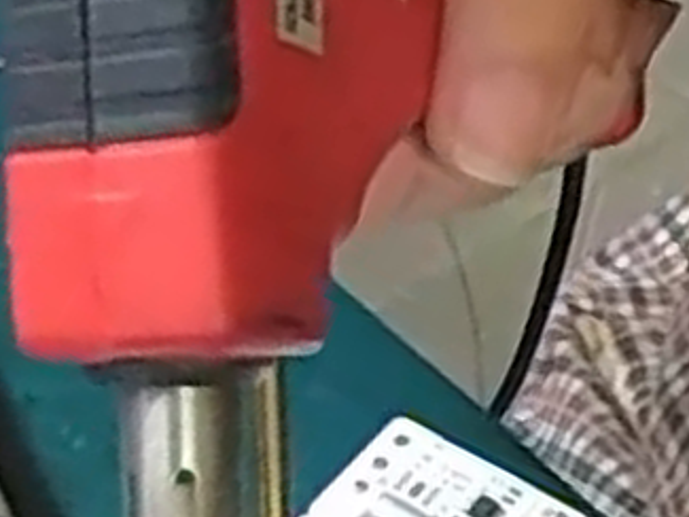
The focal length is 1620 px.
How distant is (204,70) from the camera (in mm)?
161

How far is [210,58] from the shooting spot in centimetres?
16.1

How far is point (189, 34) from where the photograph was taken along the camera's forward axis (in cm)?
16.1

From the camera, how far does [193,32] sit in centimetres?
16.1

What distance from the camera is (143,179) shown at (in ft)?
0.53
